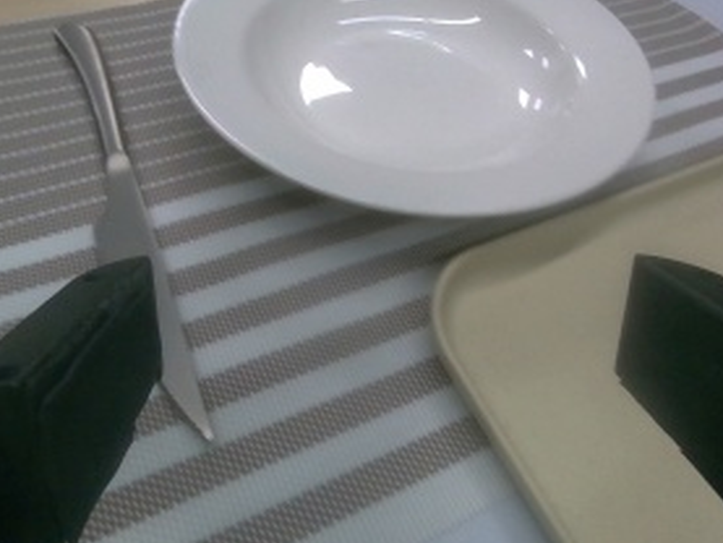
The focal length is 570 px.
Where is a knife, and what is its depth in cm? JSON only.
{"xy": [123, 215], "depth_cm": 22.0}
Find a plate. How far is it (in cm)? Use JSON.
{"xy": [413, 63], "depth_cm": 28.8}
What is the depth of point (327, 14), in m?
0.294
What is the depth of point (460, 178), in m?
0.213
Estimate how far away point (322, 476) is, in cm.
16.9
